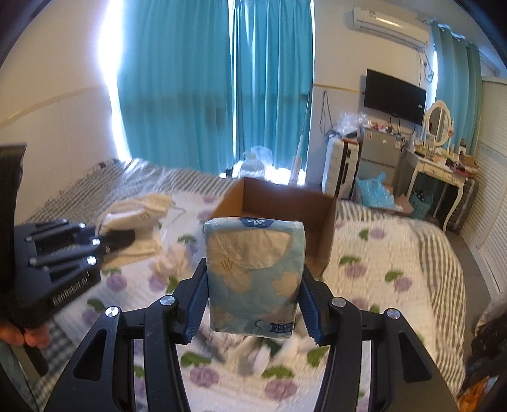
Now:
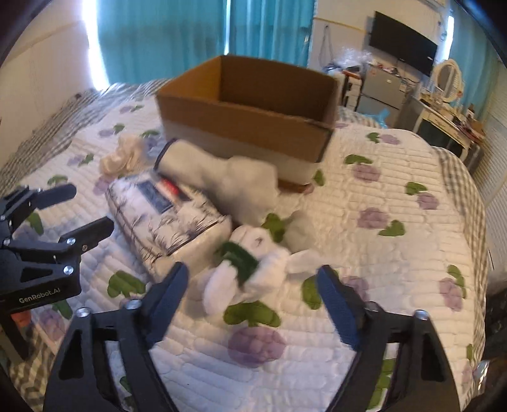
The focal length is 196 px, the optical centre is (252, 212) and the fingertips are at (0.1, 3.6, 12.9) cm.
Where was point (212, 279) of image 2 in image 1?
[258, 355]
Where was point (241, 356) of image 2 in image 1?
[272, 395]
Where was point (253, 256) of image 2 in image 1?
[279, 341]
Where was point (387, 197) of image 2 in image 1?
[369, 287]
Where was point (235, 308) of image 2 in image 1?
[268, 370]
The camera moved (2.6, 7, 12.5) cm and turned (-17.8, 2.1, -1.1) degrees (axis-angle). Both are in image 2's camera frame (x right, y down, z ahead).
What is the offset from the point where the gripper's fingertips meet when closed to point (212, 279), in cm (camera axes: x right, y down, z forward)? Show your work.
Same point in image 1: (258, 355)
Lens distortion: large, but it mostly cancels out here
Without the rotation = (258, 355) rotated by (17.8, -2.1, 1.1) degrees = (249, 277)
Parallax in x = 249 - 212 = 37 px
Pixels from centre = 249 - 252 = -3 px
Depth = (focal length * move right - pixels from centre * move ahead) / parallax = (196 * 2.6 - (-3) * 12.5) / 37 = (509.6 - (-37.5)) / 37 = 547.1 / 37 = 14.8 cm
Right of the camera ~ -3.2 cm
Down from the camera ~ 5.3 cm
Offset = (right, down, depth) - fingertips = (-3.2, 5.3, 14.8) - (0.1, 3.6, 12.9) = (-3.3, 1.7, 1.9) cm
Between the fingers? no
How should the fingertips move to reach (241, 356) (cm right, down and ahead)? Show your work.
Same point in image 1: (272, 395)
Lens distortion: too large to triangulate
Estimated depth ~ 13.3 cm
Right of the camera ~ -0.9 cm
Down from the camera ~ 12.2 cm
Offset = (right, down, depth) - fingertips = (-0.9, 12.2, 13.3) - (0.1, 3.6, 12.9) = (-1.0, 8.6, 0.4) cm
Between the fingers? no
